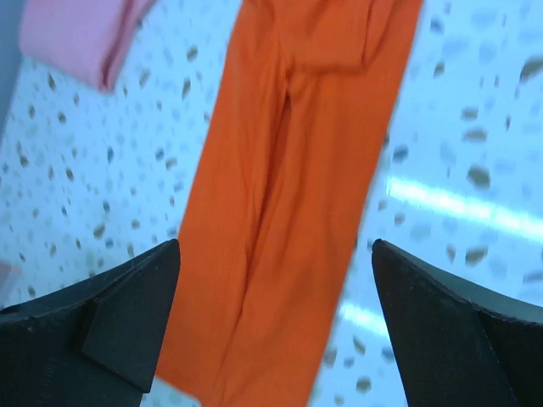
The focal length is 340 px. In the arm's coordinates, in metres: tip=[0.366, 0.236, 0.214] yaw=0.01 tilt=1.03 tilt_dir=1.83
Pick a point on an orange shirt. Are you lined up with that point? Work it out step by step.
Orange shirt: at (298, 196)
Spot straight below the gripper: (353, 246)
Gap right in the picture ≈ -0.054 m
Gap up in the picture ≈ 0.053 m
Picture right, in the arm's axes = (cos(yaw), sin(yaw)) = (cos(0.01), sin(0.01)) = (1.000, 0.010)
Picture up, in the arm's axes = (-sin(yaw), cos(yaw)) = (-0.010, 1.000)
Move = gap right × picture right + gap up × picture up = -0.054 × (1.000, 0.010) + 0.053 × (-0.010, 1.000) = (-0.055, 0.052) m
Target = tip + move = (0.366, 0.236) + (-0.055, 0.052) = (0.311, 0.288) m
Length of the move = √((-0.055)² + 0.052²) = 0.076 m
Lined up (within 0.02 m)? 0.076 ≥ 0.02, so no
